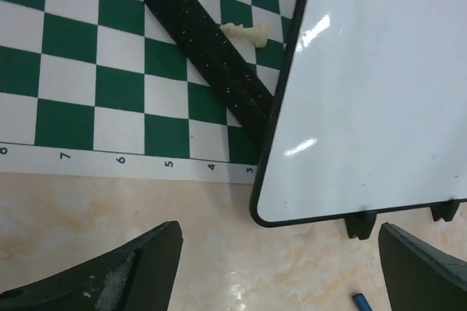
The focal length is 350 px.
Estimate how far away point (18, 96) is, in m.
0.241
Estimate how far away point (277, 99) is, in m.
0.235
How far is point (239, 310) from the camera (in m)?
0.285
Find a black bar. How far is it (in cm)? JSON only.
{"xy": [208, 48], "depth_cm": 30.2}
